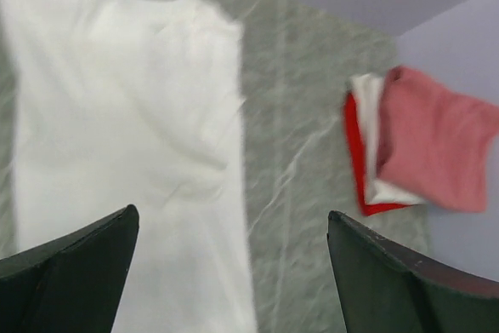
Operator: The white cloth at (129, 98), left of the hand or right of it? Tell me briefly.
Robot: Measured against the claw, the white cloth at (129, 98) lies left.
